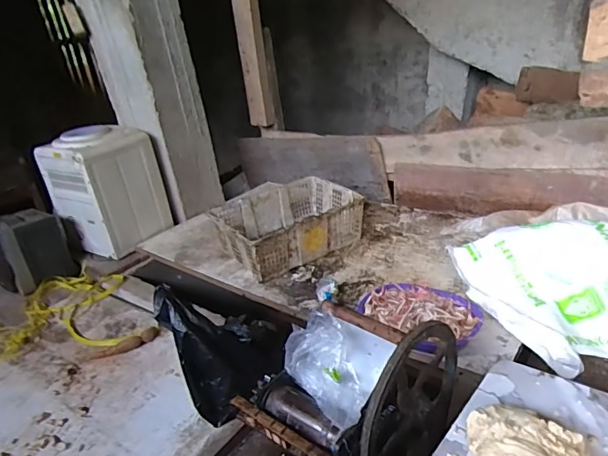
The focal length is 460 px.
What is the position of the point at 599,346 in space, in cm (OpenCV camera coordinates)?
(65.8, 26.5, 99.0)

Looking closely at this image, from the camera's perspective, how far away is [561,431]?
555 millimetres

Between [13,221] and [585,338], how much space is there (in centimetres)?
187.0

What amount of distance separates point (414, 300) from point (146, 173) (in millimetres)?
1156

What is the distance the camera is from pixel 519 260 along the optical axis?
113.8cm

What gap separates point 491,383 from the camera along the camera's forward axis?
70.6 cm

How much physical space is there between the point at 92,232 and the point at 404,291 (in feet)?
4.030

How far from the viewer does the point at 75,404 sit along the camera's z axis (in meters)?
1.165

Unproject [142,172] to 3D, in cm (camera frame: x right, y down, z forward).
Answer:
(-60.5, -20.5, 178.7)

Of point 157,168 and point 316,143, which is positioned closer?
point 157,168

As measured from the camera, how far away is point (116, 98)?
6.053 ft

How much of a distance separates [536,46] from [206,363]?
2.314 meters

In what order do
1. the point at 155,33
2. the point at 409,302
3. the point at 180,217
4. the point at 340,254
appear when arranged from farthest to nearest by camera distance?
1. the point at 180,217
2. the point at 155,33
3. the point at 340,254
4. the point at 409,302

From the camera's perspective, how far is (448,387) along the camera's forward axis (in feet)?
2.565

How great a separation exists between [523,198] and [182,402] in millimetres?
1288

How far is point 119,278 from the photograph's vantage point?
1.688 meters

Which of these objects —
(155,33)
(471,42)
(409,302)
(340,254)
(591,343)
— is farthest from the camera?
(471,42)

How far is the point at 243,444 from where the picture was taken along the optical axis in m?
0.944

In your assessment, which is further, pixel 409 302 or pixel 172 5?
pixel 172 5

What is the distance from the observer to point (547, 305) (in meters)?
1.068

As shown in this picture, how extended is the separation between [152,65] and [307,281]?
99.7cm

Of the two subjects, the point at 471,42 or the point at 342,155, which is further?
the point at 471,42

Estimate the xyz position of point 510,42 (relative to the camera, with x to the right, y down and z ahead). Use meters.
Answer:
(1.086, -0.967, 2.430)
